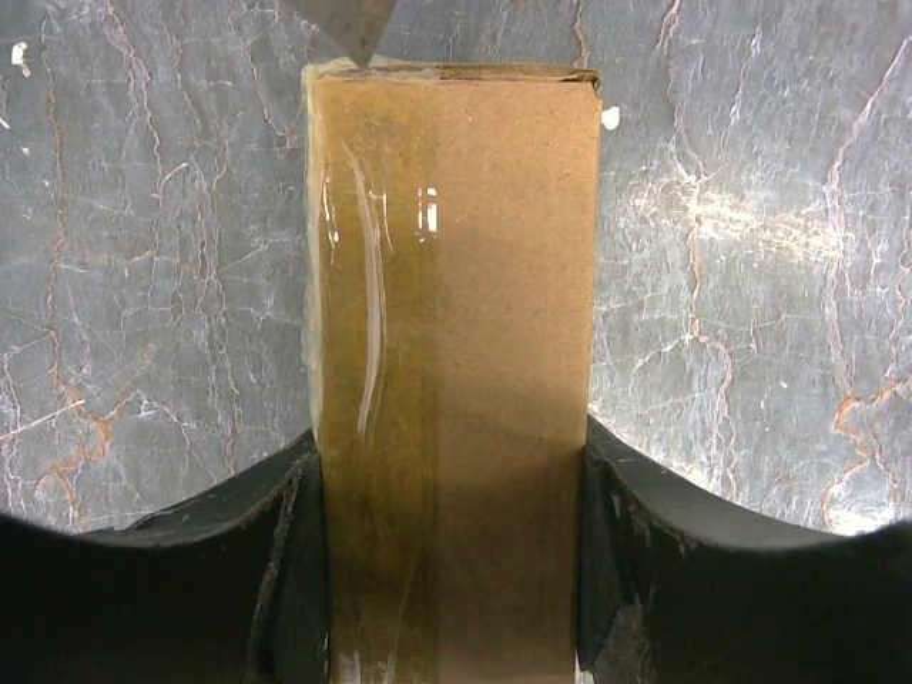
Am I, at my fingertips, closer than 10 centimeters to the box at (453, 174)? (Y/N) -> Y
